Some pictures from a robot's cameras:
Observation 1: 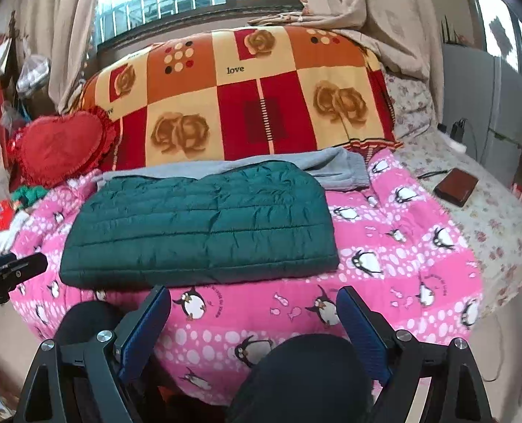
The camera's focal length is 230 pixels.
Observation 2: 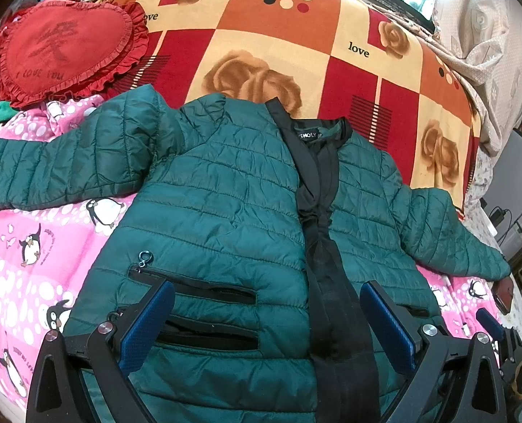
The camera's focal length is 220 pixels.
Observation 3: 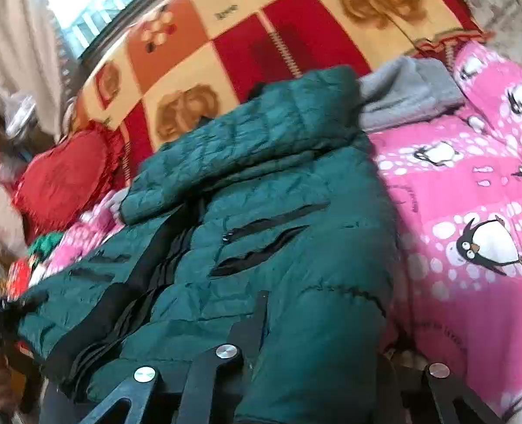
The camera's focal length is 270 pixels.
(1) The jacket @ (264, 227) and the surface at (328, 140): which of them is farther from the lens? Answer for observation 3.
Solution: the surface at (328, 140)
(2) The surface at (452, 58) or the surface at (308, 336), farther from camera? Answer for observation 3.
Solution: the surface at (452, 58)
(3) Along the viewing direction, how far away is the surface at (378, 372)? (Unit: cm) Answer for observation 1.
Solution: roughly 6.2 cm
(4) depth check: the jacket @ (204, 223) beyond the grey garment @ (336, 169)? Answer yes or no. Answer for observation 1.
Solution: no
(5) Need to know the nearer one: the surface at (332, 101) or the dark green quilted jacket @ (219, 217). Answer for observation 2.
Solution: the dark green quilted jacket @ (219, 217)
